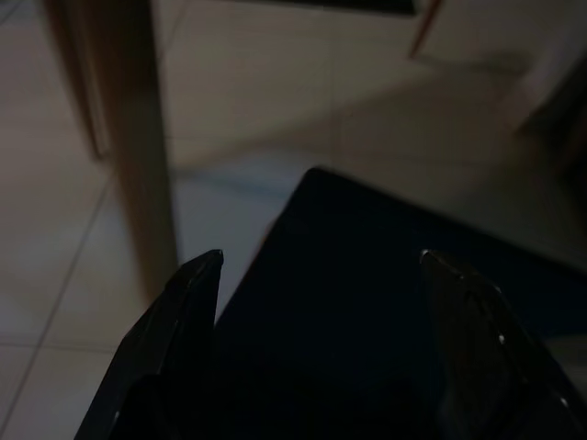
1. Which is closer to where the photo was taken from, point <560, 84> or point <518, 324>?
point <518, 324>
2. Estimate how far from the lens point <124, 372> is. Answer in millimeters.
about 65 mm
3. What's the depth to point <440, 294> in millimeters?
about 97 mm
